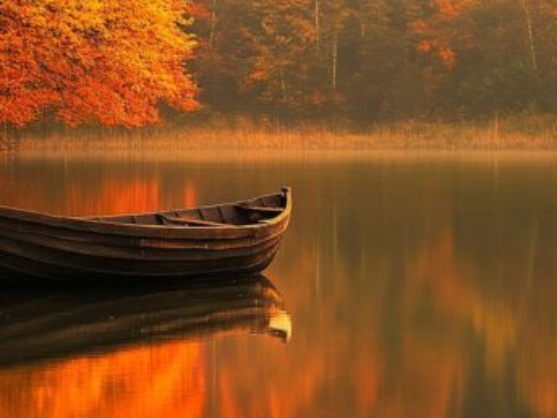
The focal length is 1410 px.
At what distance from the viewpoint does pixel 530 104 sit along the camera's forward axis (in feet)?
239

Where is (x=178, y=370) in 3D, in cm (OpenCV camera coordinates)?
(-80, 130, 1134)

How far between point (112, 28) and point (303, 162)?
26.6 meters

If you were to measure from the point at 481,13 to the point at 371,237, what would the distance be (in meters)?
57.1

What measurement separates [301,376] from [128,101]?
22.1 meters

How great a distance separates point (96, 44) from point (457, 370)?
59.2 feet

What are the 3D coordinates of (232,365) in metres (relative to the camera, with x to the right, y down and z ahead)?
(-0.38, 1.29, 11.61)

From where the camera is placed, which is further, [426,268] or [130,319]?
[426,268]

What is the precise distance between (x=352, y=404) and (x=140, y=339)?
3542 millimetres

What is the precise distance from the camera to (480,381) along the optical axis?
10.9m

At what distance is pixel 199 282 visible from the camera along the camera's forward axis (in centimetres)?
1734

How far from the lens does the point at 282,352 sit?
1230 cm

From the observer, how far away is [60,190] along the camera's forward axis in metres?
34.7

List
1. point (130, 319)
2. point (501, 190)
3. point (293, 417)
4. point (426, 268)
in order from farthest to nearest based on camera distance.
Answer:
point (501, 190) > point (426, 268) > point (130, 319) > point (293, 417)

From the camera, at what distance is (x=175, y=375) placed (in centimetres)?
1110

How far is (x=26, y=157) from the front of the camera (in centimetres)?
5795

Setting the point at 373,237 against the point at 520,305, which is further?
the point at 373,237

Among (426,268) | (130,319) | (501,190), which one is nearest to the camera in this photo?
(130,319)

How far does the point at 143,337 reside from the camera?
1306cm

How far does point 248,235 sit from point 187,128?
60.1 metres

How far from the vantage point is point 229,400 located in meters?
9.99

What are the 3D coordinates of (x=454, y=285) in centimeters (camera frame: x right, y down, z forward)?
(216, 95, 1729)

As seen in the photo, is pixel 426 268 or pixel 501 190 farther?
pixel 501 190
